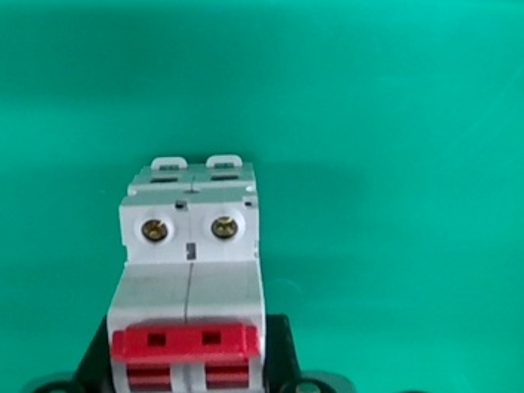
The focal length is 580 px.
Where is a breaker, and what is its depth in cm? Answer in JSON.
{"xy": [188, 307], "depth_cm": 13.7}
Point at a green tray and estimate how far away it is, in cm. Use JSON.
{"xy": [455, 74], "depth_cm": 18.1}
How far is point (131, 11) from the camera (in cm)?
17.5
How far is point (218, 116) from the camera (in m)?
0.184
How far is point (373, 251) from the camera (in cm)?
19.6
